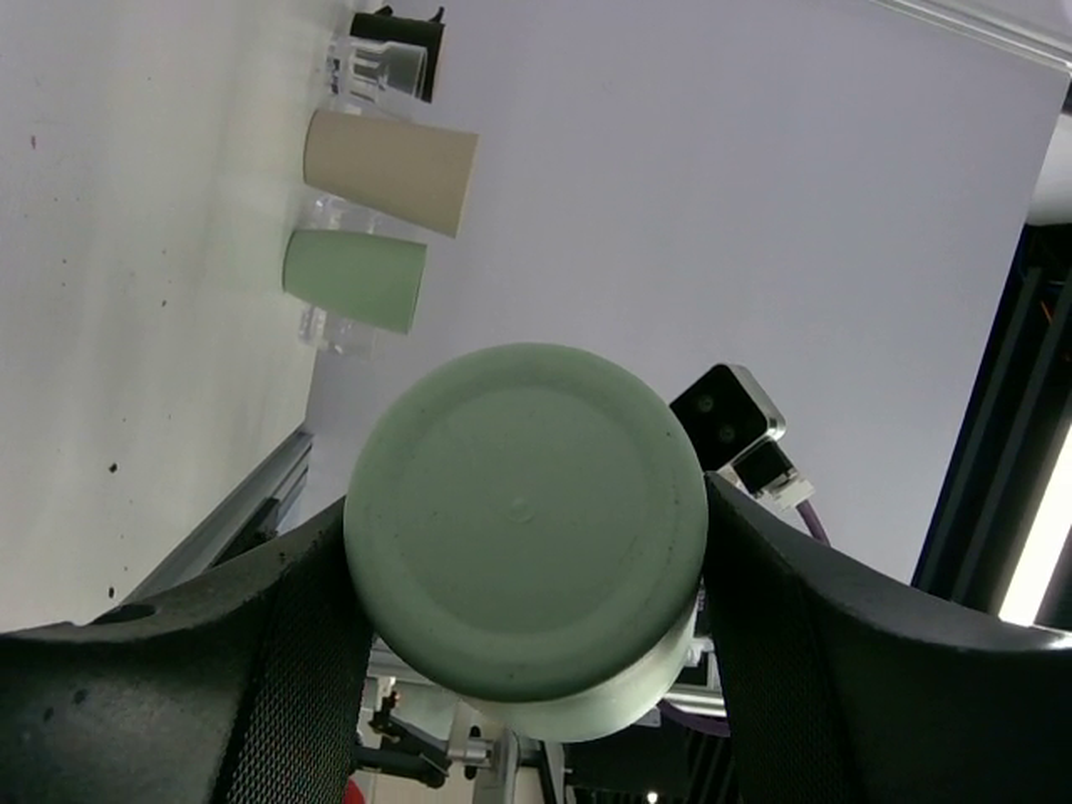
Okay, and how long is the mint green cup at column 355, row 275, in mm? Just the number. 107
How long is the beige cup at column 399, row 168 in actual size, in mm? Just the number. 129
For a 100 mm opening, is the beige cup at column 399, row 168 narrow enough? Yes.
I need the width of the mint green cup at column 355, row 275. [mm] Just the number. 67
